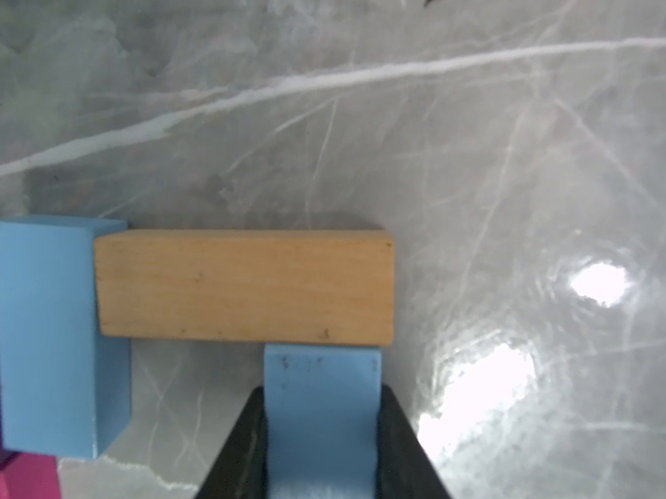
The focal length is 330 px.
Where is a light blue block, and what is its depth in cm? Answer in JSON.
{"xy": [321, 368], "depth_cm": 7.5}
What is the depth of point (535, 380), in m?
0.086
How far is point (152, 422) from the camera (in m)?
0.097
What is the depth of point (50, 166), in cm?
9.1
